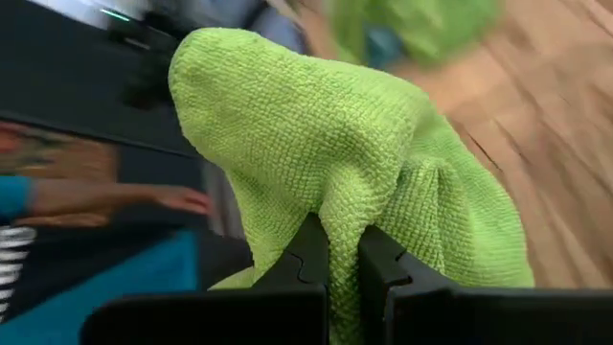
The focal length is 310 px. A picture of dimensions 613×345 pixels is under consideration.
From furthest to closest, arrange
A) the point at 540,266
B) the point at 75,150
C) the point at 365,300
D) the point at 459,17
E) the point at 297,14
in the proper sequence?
the point at 75,150, the point at 297,14, the point at 459,17, the point at 540,266, the point at 365,300

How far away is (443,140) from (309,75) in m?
0.063

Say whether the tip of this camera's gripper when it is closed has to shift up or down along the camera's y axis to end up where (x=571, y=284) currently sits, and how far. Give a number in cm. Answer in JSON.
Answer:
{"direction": "down", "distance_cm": 8.3}

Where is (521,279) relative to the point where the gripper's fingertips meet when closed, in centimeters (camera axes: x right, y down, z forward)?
(7.2, 2.4, 1.2)

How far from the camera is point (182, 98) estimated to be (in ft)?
0.357

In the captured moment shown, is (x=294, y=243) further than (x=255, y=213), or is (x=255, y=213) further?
(x=255, y=213)

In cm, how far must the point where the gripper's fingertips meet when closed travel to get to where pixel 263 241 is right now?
2.9

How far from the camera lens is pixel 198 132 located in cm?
11.3

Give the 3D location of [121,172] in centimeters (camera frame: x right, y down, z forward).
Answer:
(-124.6, 0.2, 200.4)

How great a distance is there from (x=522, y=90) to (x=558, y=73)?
1.31 inches

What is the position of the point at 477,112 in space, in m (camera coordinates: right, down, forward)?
(0.191, -0.070, 0.358)

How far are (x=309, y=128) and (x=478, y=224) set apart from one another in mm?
78

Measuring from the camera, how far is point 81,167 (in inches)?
72.65

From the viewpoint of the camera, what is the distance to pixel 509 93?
34.0cm

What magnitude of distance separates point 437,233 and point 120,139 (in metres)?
2.411

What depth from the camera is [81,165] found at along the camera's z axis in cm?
184.7

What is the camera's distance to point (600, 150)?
0.283 meters

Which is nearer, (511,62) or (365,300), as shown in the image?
(365,300)

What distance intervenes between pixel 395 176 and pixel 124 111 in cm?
254.2

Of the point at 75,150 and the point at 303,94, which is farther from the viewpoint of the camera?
the point at 75,150

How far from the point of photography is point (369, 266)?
69mm

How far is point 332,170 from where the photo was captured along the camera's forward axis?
94 millimetres

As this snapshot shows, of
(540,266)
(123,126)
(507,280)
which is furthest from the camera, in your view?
(123,126)

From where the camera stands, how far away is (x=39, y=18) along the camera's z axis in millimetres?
2004

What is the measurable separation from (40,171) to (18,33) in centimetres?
91.4

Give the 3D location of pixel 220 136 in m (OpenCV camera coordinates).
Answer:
(-0.032, -0.013, 0.109)

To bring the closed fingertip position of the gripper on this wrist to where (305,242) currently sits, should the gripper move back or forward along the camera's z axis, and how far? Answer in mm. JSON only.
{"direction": "back", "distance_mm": 29}
